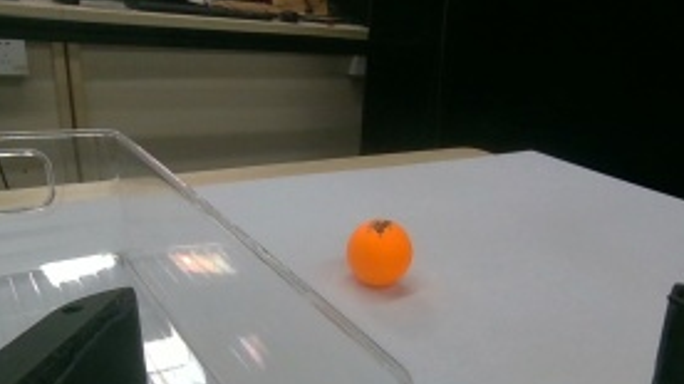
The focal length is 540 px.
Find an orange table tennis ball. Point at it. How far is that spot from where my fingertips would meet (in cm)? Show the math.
Where the fingertips would meet: at (390, 308), depth ≈ 11.4 cm
Orange table tennis ball: at (377, 241), depth ≈ 31.1 cm
Forward = object depth − fingertip depth = 31.1 − 11.4 = 19.7 cm
Right of the fingertips ≈ 0.9 cm
Down from the fingertips ≈ -2.5 cm
Distance = √(forward² + right² + down²) = √(19.7² + 0.9² + (-2.5)²) = 19.9 cm
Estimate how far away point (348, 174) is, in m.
0.53
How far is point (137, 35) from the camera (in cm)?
138.5
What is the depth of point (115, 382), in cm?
7.6
